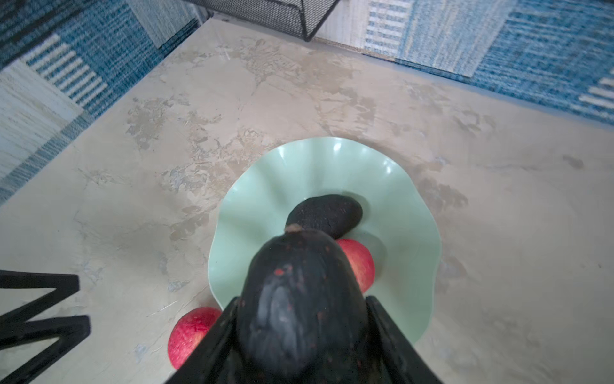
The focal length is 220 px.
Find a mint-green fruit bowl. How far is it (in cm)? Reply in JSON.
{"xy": [318, 165], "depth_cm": 27.9}
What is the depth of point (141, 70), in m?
0.521
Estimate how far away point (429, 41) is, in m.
0.369
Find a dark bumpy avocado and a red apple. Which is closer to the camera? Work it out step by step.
Dark bumpy avocado: at (331, 213), depth ≈ 23.9 cm
Red apple: at (195, 324), depth ≈ 21.0 cm
Comparison: 21.0 < 23.9
Closer to the camera: red apple
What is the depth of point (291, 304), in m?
0.070
